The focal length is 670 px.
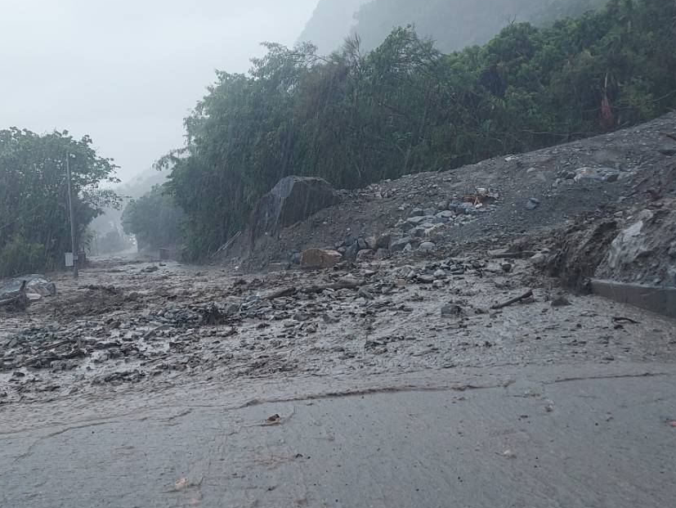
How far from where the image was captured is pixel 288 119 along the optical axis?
24968 millimetres

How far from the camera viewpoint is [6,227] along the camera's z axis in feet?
95.4

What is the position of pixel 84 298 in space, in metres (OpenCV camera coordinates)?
(-4.70, 0.80, 12.74)

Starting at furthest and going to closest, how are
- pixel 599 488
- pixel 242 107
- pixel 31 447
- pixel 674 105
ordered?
pixel 242 107 → pixel 674 105 → pixel 31 447 → pixel 599 488

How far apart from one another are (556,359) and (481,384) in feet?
2.79

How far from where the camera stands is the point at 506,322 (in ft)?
20.6

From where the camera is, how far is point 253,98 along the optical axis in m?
26.0

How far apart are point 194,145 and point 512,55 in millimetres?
13646

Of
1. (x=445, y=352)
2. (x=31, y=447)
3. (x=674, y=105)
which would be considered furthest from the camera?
(x=674, y=105)

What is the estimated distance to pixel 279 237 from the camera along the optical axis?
61.9 feet

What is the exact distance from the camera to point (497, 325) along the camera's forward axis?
6.24 meters

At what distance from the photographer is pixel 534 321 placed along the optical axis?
618cm

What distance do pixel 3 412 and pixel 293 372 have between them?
2156 mm

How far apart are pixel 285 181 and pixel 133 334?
41.8 ft

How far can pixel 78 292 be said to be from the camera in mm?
14965

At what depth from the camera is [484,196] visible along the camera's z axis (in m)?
15.4

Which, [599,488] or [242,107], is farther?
[242,107]

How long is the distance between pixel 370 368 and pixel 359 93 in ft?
64.2

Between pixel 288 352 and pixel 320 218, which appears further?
pixel 320 218

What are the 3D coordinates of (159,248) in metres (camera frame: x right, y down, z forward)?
(-12.94, -0.50, 49.49)

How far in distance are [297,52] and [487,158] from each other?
10042 millimetres

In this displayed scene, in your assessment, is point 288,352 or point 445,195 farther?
point 445,195

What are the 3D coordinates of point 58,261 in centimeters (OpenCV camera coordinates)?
(-1203, 26, 2949)
